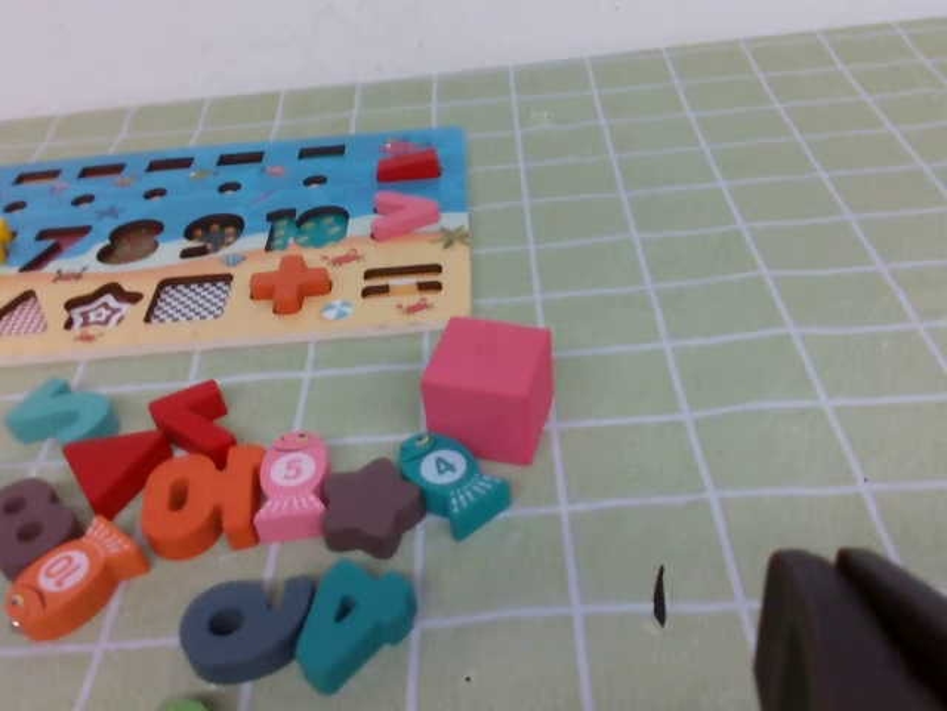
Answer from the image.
> Planning a pinch grasp on the pink block seen at (293, 470): how wide is it (centimetres)? Answer in JSON.
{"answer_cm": 2.1}
> what's the real distance the pink cube seen at (489, 376) to the pink block seen at (293, 470)
Give it in centimetres. Answer in JSON.
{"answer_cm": 7.6}
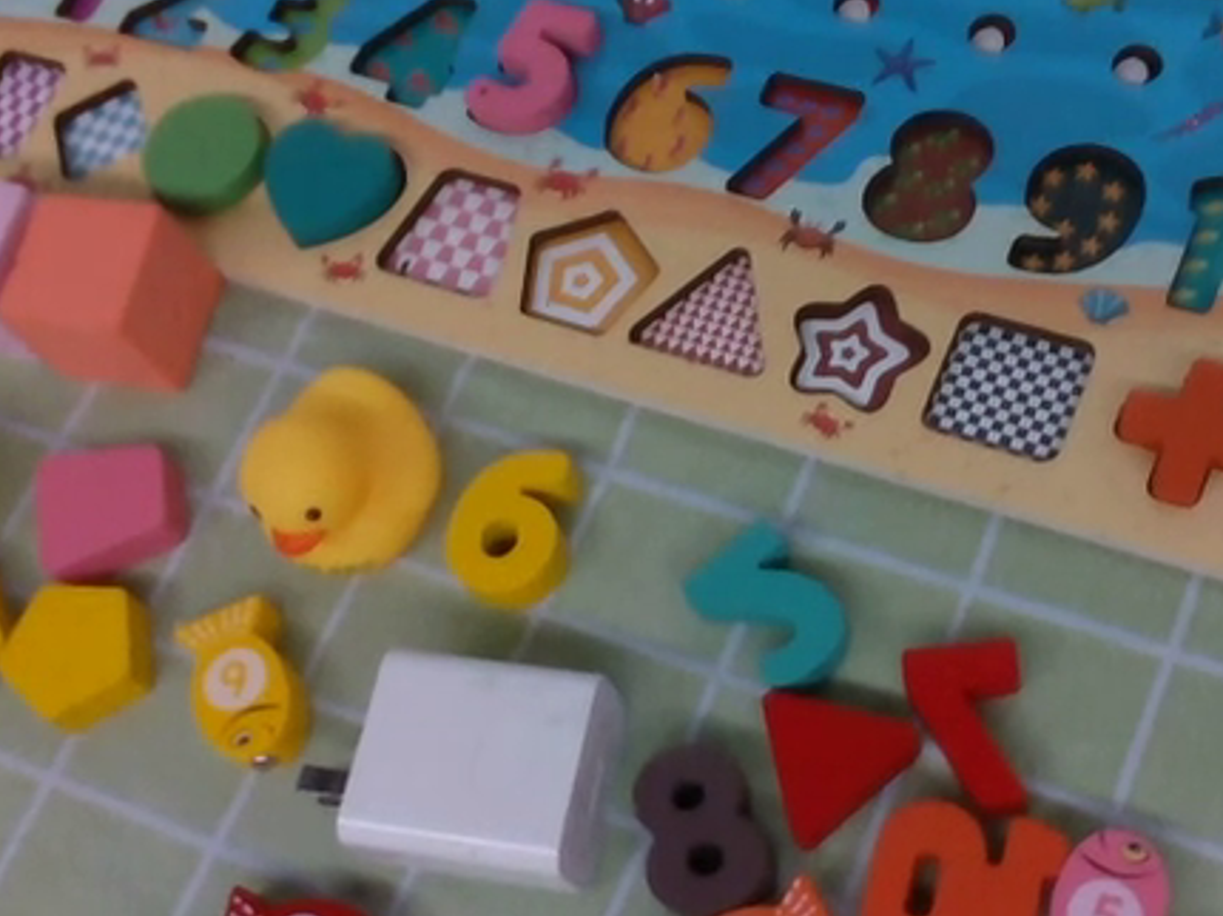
> Planning a pinch grasp on the rounded rubber duck seen at (342, 470): how wide is it (centimetres)? Answer in JSON.
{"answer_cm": 5.0}
> what's the real distance the pink block seen at (109, 504) to the rounded rubber duck seen at (342, 470)
Give it in centimetres. Answer in JSON.
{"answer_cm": 7.5}
